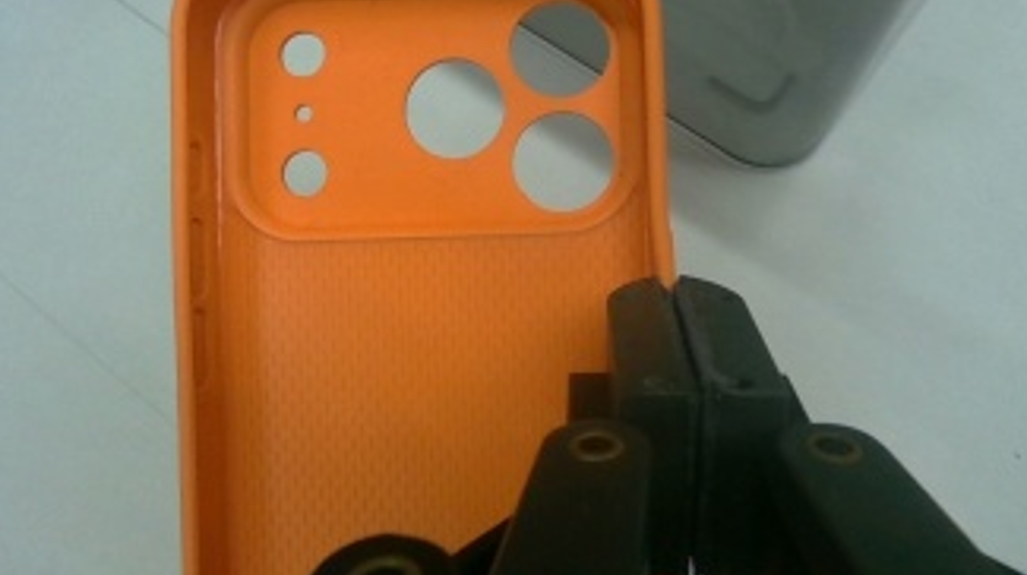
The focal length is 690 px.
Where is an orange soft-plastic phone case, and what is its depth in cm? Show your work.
Pixel: (390, 292)
Edges: (179, 306), (606, 294)
Apparent size = √((606 − 179)² + (306 − 294)²) = 427 px
Physical size ≈ 5.6 cm
Distance from the camera = focal length × physical size ÷ apparent size = 690 × 5.6 ÷ 427 = 9.0 cm
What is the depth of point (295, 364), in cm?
9.5
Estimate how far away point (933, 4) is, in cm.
23.0
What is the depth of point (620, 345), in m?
0.081
